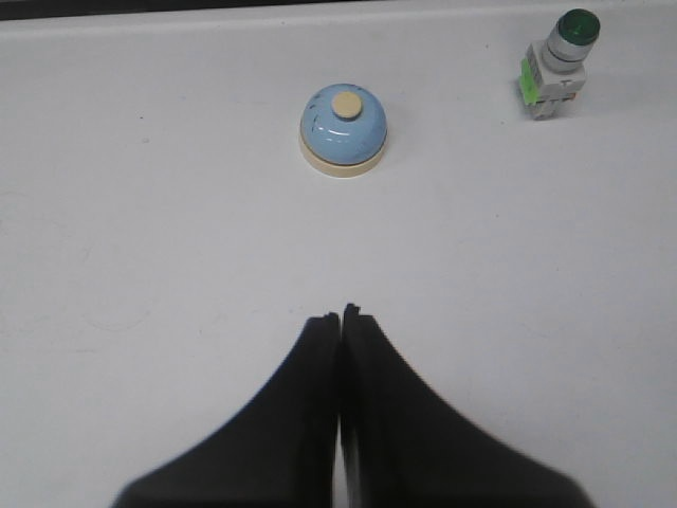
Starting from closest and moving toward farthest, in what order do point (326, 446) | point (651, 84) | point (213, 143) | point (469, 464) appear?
point (469, 464) < point (326, 446) < point (213, 143) < point (651, 84)

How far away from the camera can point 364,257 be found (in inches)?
13.55

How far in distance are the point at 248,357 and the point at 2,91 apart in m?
0.265

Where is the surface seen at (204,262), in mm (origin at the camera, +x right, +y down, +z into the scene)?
(-87, 21, 337)

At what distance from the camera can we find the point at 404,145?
0.378 metres

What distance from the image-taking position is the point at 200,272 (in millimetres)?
335

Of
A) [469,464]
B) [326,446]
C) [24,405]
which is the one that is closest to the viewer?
[469,464]

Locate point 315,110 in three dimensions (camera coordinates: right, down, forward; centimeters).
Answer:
(-1.6, -7.9, 34.3)

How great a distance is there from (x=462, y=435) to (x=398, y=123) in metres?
0.333

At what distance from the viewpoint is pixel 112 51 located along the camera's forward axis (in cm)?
39.5

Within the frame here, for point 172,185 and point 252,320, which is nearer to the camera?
point 252,320

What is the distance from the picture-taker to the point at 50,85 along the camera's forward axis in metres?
0.381

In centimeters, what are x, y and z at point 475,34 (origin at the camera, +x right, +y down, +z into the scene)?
(10.9, -15.7, 41.8)

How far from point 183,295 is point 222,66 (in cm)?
17.9

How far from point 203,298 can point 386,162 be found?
0.157 meters

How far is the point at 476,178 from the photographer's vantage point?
1.214 feet

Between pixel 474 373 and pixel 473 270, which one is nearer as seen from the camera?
pixel 474 373

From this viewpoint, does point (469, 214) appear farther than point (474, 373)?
Yes

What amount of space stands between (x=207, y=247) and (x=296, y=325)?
0.258ft

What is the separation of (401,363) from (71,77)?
381 millimetres

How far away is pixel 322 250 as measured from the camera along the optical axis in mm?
345

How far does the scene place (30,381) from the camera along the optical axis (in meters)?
0.305

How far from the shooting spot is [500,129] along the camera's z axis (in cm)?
38.6
